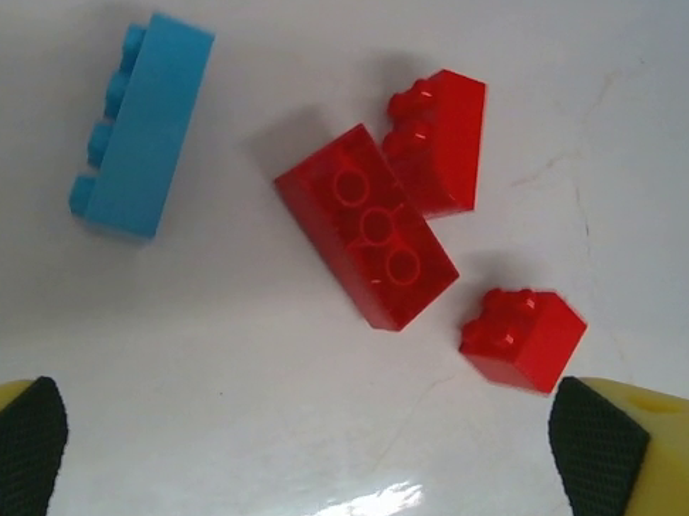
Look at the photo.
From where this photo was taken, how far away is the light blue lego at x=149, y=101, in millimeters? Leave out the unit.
157

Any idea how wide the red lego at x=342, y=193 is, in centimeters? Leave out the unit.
3.5

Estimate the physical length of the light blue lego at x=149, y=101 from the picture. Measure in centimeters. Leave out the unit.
6.3

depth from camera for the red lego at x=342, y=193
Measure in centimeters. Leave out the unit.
18.3

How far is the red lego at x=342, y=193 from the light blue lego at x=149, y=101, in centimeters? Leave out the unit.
6.7

